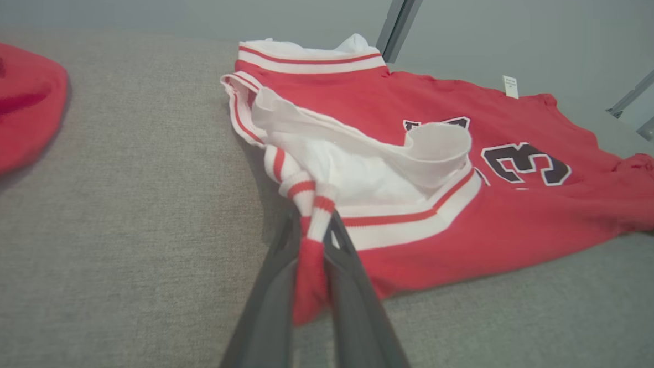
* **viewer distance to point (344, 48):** 11.1 in.
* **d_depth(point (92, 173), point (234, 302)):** 0.9 in.
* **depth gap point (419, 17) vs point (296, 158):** 20.2 in.
